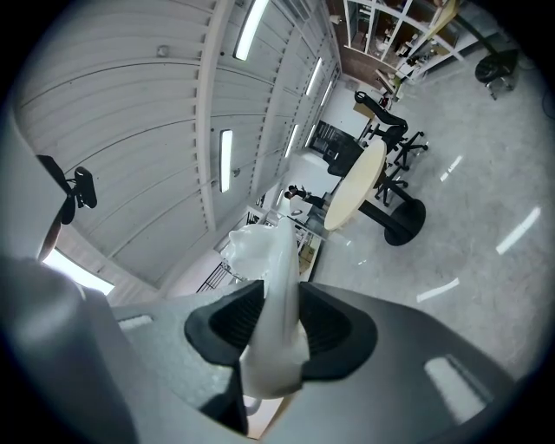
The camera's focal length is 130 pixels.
In terms of distance from the camera, by what margin does the point at x=335, y=107 exceed the point at x=370, y=247? Use m. Answer in a sentence.
=> The range offset of the point at x=335, y=107 beyond the point at x=370, y=247 is 2.77 metres.
Please report the distance between the lens and the point at x=349, y=248. Use m. Answer in a sentence.
=> The camera is separated from the point at x=349, y=248 by 1.61 metres.
Find the depth of the point at x=190, y=218. Use m. Answer in a sentence.
=> Measured from the camera, the point at x=190, y=218 is 1.86 metres away.
Between the point at x=280, y=120 and the point at x=263, y=108, which is at greater depth? Answer in a sentence.
=> Of the point at x=280, y=120 and the point at x=263, y=108, the more remote from the camera is the point at x=280, y=120.
Distance of the point at x=313, y=253 from the lens? Use m. Answer in a sentence.
=> Along the camera's viewing axis, the point at x=313, y=253 is 2.54 metres out.
Determine the distance from the point at x=280, y=120 to the point at x=263, y=108. Use m. Answer in a sentence.
=> In the real scene, the point at x=280, y=120 and the point at x=263, y=108 are separated by 0.86 metres, point to point.
